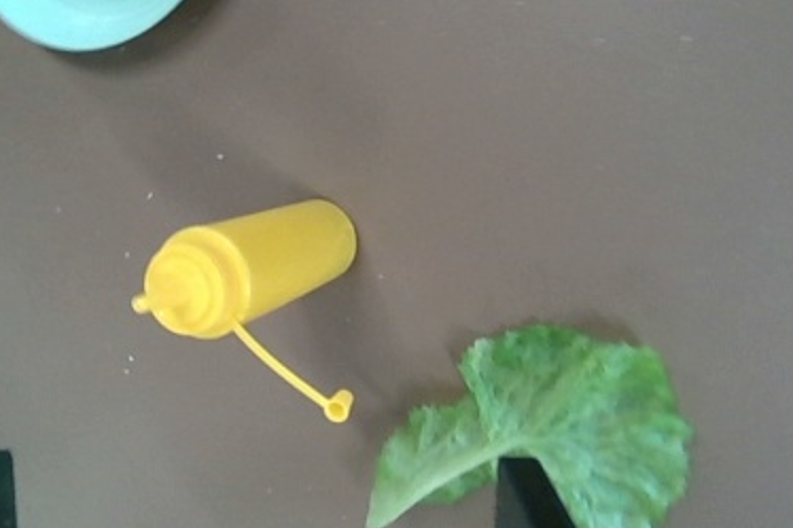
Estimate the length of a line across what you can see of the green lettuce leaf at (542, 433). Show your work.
True span ≈ 13.9 cm
Opposite edges: (407, 422), (686, 445)
Span in pixels = √((686 − 407)² + (445 − 422)²) = 280 px
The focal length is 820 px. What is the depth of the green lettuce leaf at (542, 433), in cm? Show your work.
Distance = focal length × true span ÷ span in pixels = 820 × 13.9 ÷ 280 = 40.7 cm
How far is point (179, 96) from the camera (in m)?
0.502
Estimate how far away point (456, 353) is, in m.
0.450
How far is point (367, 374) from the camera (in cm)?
47.1
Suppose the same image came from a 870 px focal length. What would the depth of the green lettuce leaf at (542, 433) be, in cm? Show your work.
Distance = focal length × true span ÷ span in pixels = 870 × 13.9 ÷ 280 = 43.2 cm
